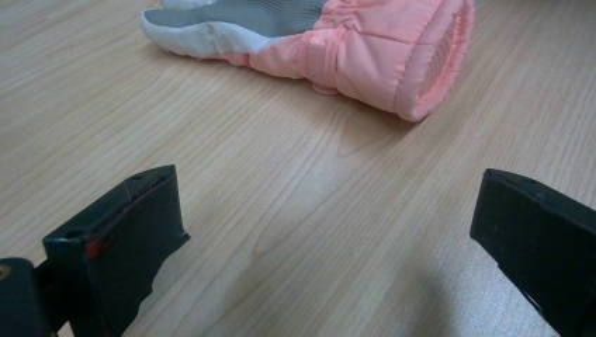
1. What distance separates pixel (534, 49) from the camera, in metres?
approximately 0.175 metres
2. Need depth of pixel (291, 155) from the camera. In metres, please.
approximately 0.147 metres
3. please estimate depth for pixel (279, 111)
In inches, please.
approximately 6.5 inches
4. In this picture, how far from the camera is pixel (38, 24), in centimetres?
approximately 25.1 centimetres
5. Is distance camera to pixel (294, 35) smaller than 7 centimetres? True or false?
false
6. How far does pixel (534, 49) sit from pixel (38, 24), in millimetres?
approximately 363 millimetres
